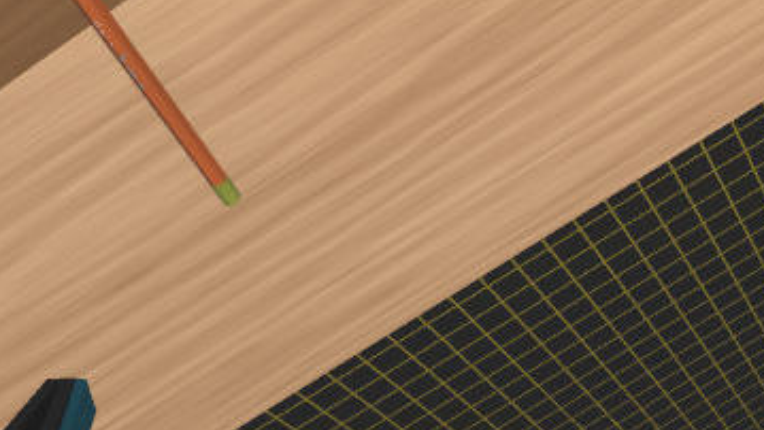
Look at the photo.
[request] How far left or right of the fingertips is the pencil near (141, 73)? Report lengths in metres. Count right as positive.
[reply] -0.117
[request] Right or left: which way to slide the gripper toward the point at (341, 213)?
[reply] left
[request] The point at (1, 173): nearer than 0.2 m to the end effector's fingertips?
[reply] No.
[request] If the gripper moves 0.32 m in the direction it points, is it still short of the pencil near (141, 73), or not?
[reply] No.
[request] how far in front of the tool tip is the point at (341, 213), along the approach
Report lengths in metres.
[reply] 0.294
